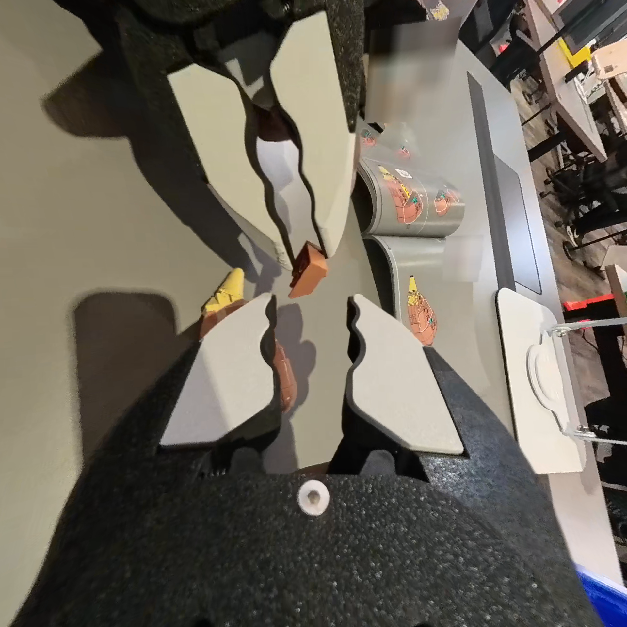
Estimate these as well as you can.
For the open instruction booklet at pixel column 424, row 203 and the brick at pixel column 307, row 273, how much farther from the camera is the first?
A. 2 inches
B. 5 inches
B.
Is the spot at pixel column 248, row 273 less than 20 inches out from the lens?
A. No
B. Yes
B.
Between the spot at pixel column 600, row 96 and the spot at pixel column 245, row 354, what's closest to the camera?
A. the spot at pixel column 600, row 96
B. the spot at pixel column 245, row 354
B.
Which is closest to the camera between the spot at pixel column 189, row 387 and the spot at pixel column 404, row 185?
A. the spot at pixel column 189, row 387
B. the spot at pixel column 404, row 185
A.
